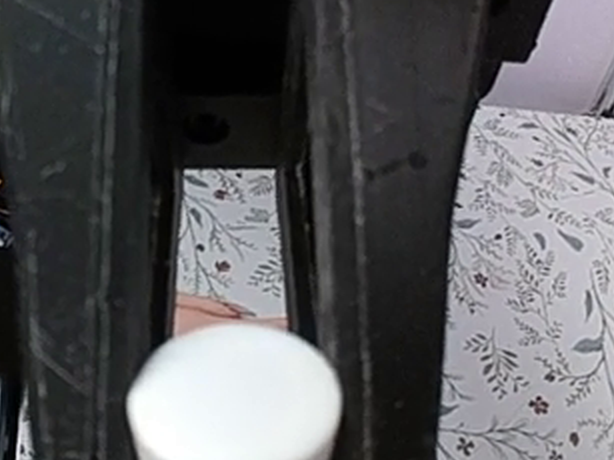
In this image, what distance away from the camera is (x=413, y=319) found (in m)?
0.051

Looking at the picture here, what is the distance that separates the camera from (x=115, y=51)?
0.052 metres

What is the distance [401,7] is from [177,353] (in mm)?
33

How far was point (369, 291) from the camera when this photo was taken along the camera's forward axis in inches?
2.00

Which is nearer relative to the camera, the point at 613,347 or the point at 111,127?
the point at 111,127

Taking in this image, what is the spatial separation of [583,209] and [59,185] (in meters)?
0.715

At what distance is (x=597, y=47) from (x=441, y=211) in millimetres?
903

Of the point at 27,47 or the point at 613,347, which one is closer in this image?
the point at 27,47

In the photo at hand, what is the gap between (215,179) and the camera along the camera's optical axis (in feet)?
1.972

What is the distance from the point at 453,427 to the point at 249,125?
42.0 cm

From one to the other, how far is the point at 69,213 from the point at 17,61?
0.046 ft

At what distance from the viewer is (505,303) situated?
0.572 meters

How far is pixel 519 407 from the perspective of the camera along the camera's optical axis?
49.9cm

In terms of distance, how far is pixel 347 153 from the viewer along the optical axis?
5.2 centimetres

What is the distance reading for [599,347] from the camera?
1.832 feet

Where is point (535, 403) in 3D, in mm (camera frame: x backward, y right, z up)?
(-504, 179, -135)

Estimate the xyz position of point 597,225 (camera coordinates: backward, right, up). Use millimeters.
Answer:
(-678, 306, 2)

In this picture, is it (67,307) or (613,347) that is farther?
(613,347)

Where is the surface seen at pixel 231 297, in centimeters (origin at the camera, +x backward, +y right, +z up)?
(-51.2, -5.7, -5.1)

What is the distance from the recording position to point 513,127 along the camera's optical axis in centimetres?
77.5

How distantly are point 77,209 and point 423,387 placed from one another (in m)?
0.029
